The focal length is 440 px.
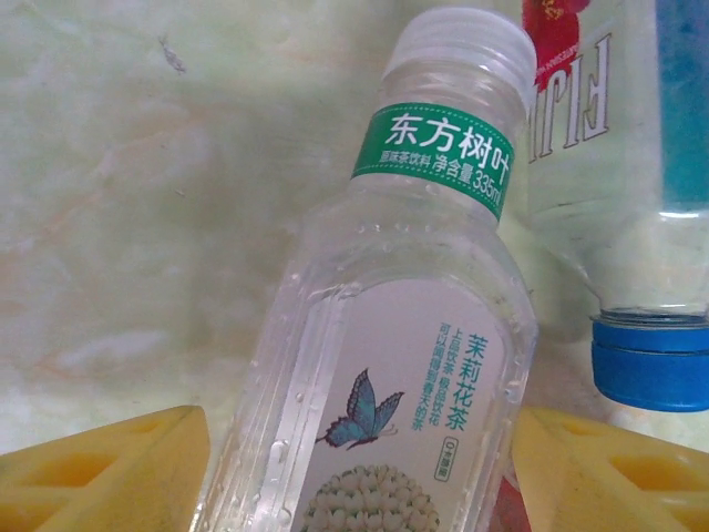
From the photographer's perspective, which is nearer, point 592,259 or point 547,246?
point 592,259

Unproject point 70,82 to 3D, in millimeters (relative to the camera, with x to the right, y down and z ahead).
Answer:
(-83, -54, 127)

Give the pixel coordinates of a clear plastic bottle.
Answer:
[420, 333]

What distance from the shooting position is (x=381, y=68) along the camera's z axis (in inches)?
5.51

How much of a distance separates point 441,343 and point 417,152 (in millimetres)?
43

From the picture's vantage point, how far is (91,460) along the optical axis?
6.9 centimetres

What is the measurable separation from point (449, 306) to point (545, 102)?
0.079m

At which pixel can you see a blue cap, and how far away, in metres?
[648, 360], 0.111 metres

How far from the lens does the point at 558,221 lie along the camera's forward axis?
12.0 cm

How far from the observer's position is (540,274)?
5.77 inches

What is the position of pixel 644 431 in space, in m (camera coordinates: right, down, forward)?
(0.102, 0.059, 0.152)

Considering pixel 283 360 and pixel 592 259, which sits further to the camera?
pixel 592 259

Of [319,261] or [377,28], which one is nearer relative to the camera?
[319,261]

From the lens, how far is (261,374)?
8.2 centimetres

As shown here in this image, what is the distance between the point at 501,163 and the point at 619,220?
0.110 ft

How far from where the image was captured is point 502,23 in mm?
106

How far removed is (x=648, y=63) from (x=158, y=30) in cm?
13.3

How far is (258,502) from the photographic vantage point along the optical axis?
0.249 ft

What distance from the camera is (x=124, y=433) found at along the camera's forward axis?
7.6cm
